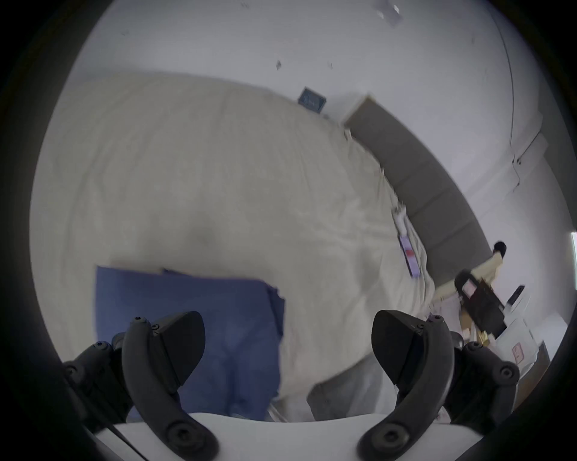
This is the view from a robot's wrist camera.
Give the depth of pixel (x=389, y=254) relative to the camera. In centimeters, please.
About 46.0 centimeters from the camera.

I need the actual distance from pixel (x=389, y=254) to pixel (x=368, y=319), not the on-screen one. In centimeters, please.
Straight line: 23.7 centimeters.

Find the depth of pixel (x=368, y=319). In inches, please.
Its depth is about 12.0 inches.

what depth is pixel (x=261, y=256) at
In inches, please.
Roughly 10.3 inches.

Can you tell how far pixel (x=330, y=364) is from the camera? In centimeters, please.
Roughly 22.4 centimeters.

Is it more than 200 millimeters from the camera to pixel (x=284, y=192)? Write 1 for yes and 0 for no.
1

